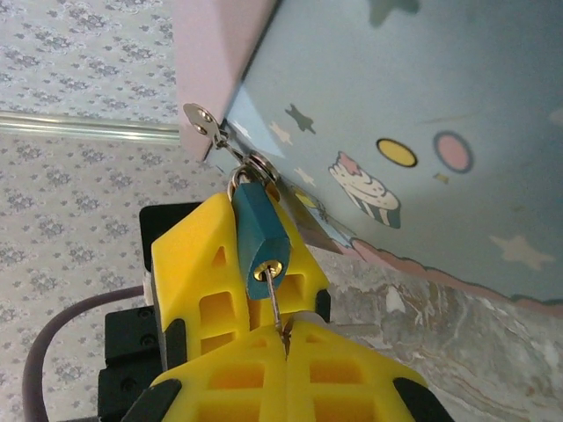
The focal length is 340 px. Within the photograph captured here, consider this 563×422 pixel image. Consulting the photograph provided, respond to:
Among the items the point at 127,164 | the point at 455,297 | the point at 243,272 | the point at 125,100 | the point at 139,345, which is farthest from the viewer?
the point at 127,164

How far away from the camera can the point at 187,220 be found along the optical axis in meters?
0.107

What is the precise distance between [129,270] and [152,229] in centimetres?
63.8

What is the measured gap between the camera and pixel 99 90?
0.698m

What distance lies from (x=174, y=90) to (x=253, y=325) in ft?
2.316

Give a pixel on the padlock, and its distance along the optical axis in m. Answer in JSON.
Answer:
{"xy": [259, 230], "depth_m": 0.089}

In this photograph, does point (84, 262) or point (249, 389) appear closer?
point (249, 389)

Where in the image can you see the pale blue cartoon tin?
[422, 115]

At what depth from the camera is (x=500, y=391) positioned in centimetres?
15.3

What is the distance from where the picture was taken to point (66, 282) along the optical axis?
710mm

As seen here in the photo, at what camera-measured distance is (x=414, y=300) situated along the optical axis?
0.212 meters

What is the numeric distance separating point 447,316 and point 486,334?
0.085 ft

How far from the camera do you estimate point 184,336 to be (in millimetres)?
97

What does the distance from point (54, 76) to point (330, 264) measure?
65.5 centimetres

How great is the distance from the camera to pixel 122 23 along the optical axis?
0.543 meters

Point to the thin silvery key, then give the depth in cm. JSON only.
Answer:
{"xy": [273, 292], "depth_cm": 9.4}

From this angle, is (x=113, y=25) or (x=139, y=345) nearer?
(x=139, y=345)

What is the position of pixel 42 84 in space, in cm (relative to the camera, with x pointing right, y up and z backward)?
(-47.4, 25.0, -67.1)

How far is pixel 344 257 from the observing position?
30.8cm

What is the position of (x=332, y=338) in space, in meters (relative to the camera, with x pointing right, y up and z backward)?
(0.012, -0.029, -0.080)
